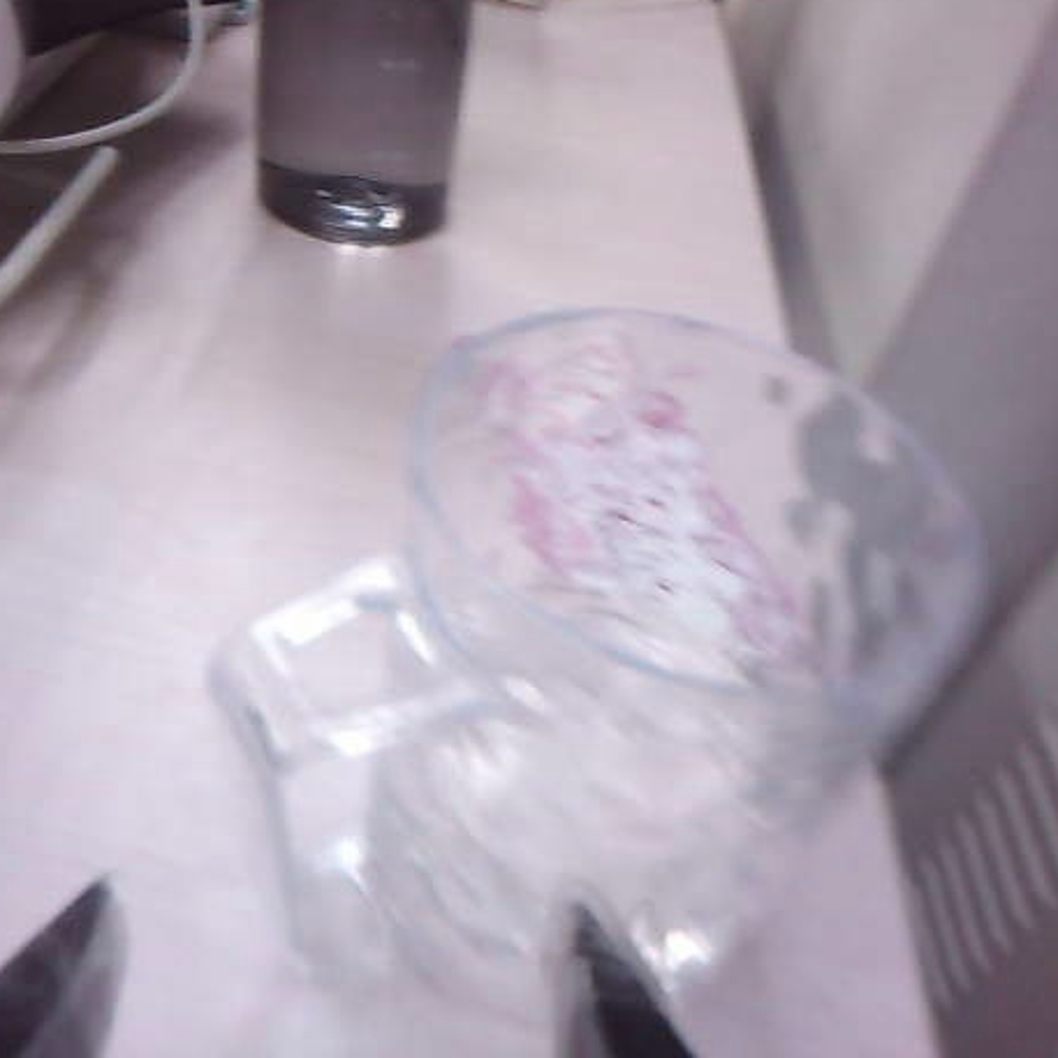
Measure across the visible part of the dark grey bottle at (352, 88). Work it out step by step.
Physical size ≈ 6.5 cm
Edges: (261, 80), (459, 99)
Size in pixels = √((459 - 261)² + (99 - 80)²) = 199 px
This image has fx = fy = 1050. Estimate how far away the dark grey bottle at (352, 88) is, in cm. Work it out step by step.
Distance = focal length · physical size / size in pixels = 1050 · 6.5 / 199 = 34.3 cm
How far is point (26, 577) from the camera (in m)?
0.234
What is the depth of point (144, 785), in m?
0.200
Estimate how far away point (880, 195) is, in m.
0.393
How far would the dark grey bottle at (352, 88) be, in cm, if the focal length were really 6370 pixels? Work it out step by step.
Distance = focal length · physical size / size in pixels = 6370 · 6.5 / 199 = 208.1 cm
